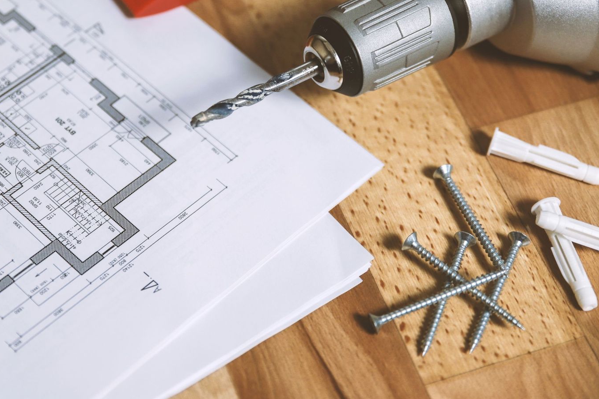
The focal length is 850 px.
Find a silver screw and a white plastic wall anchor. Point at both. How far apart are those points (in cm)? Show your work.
Silver screw: pixel (436, 298), depth ≈ 31.2 cm
White plastic wall anchor: pixel (543, 157), depth ≈ 34.3 cm
Offset in the image plane ≈ 7.2 cm
Depth offset = 34.3 - 31.2 = 3.1 cm
Straight-line distance = sqrt(offset in the image plane^2 + depth offset^2) = sqrt(7.2^2 + 3.1^2) = 7.8 cm
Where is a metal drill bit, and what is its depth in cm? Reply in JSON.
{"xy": [258, 92], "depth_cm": 32.6}
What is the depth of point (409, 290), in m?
0.320
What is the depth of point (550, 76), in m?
0.369
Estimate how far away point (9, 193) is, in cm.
32.7
